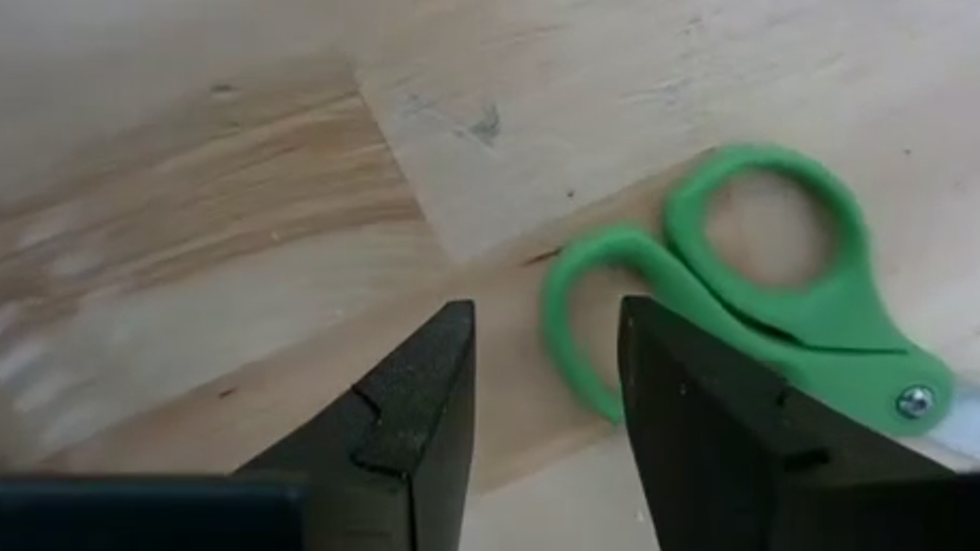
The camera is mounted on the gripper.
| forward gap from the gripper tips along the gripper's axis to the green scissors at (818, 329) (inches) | 0.3 |
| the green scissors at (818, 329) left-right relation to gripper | right |
